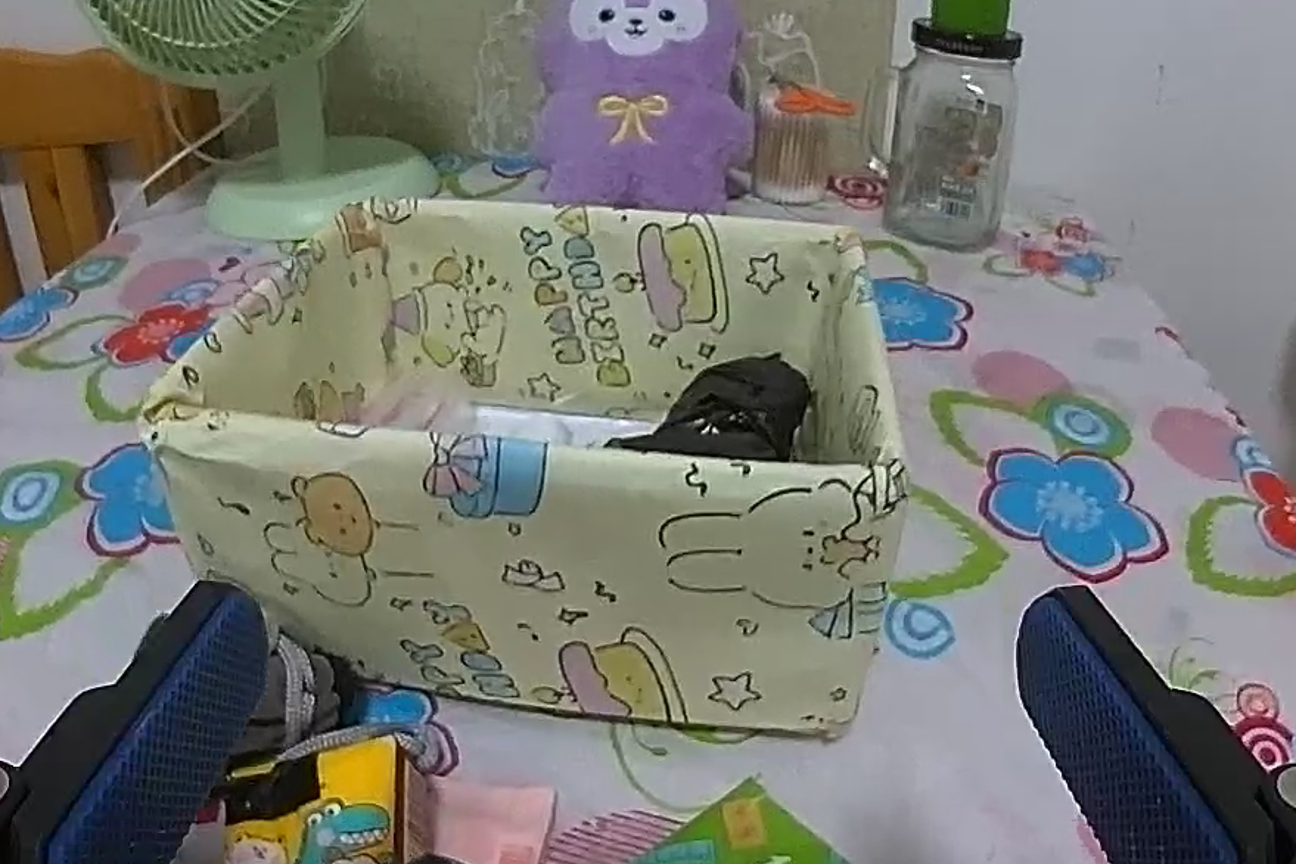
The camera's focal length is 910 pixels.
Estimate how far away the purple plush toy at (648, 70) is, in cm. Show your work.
Real size ~ 12.6 cm
Endpoints: (541, 70), (732, 70)
Apparent size = 732 - 541 = 191 px
Distance = focal length * real size / apparent size = 910 * 12.6 / 191 = 60.0 cm
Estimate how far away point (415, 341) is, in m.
0.36
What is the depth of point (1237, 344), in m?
0.72
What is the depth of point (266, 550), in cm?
22.0
